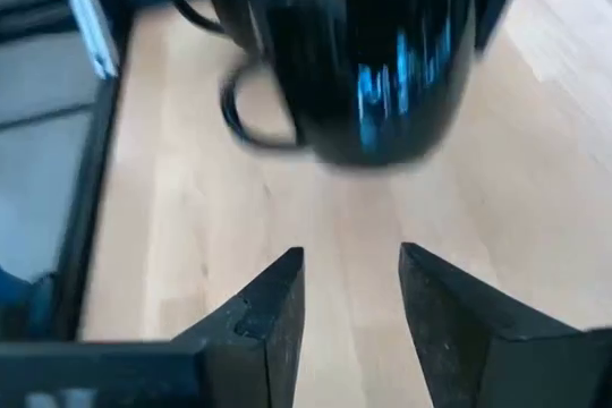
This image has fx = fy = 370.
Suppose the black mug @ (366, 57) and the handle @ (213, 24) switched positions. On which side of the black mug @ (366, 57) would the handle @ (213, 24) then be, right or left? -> right
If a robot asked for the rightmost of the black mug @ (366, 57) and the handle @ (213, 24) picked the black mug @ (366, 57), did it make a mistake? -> no
